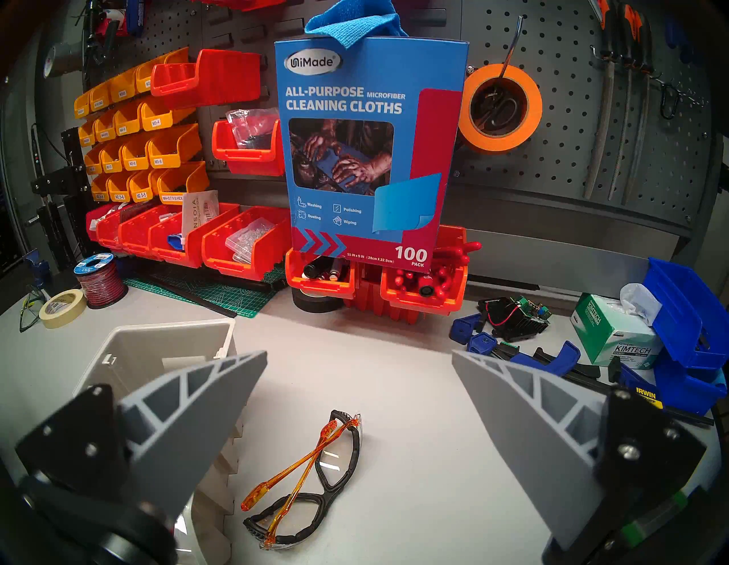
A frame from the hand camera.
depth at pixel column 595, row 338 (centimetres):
39.5
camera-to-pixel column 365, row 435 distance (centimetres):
31.3
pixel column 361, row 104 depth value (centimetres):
24.8
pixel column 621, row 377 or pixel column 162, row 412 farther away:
pixel column 621, row 377
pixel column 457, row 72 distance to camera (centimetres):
21.3
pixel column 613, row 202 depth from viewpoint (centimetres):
37.1
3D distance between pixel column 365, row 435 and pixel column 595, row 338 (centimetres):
39.3
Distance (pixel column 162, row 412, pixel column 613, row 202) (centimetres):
56.7
